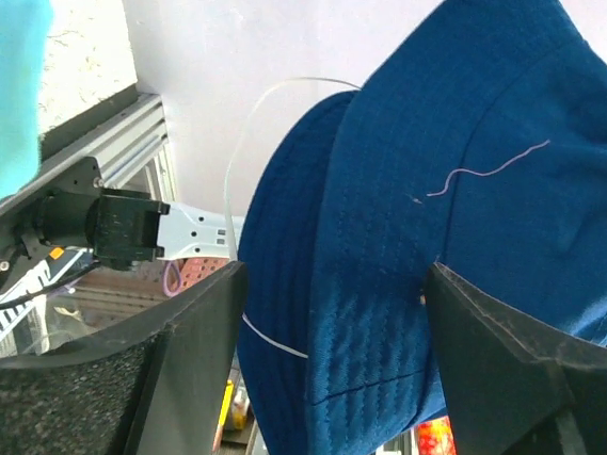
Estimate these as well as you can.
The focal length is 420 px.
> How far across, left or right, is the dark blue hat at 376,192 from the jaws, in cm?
Probably 1.5 cm right.
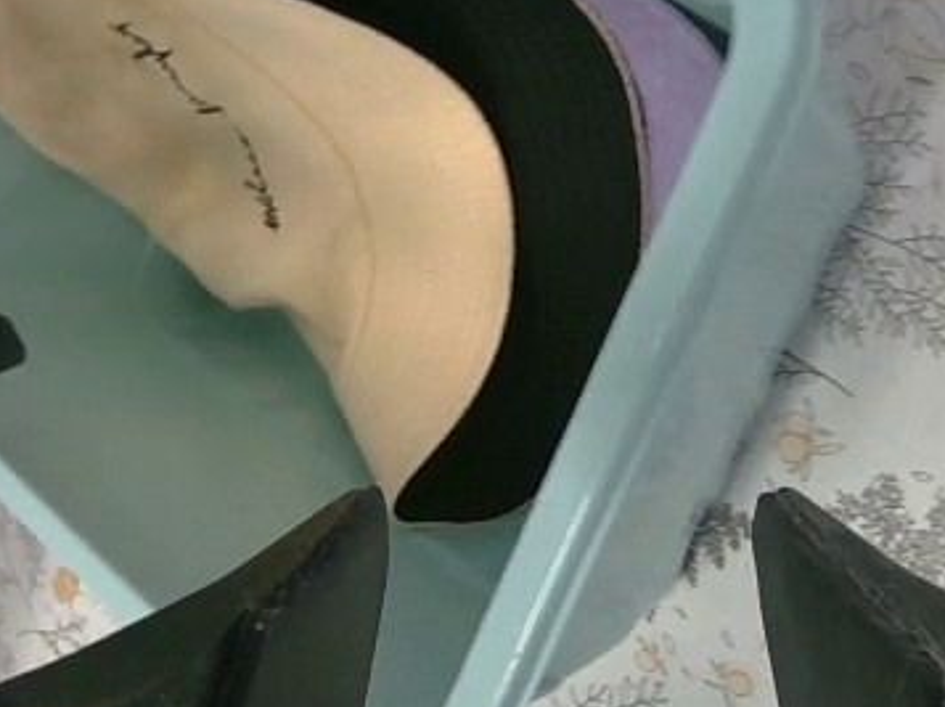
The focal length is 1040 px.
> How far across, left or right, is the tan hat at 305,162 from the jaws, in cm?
Probably 9.3 cm left.
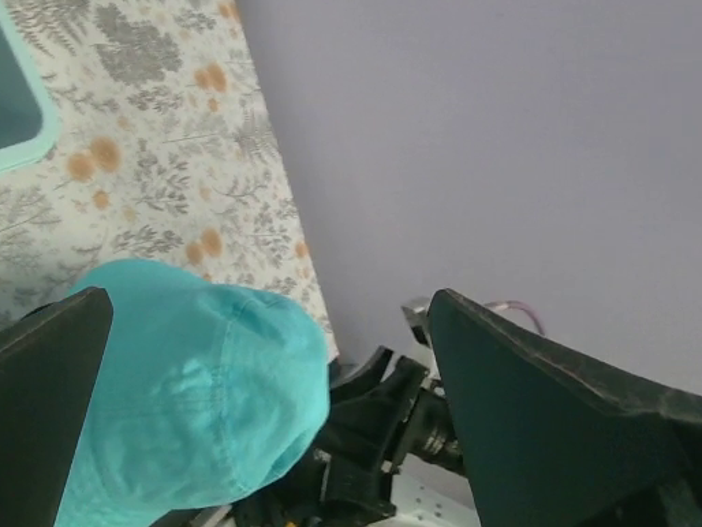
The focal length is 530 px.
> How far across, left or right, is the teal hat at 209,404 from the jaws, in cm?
Probably 3.9 cm left.
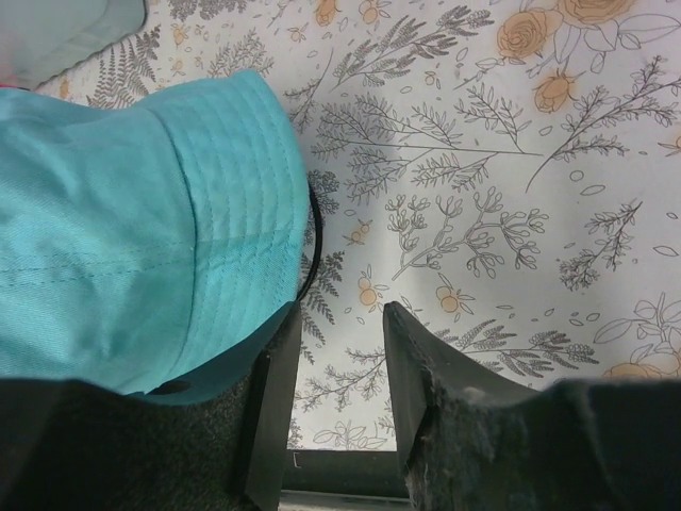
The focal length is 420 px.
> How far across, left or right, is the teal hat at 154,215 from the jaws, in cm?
Probably 7.0 cm left.
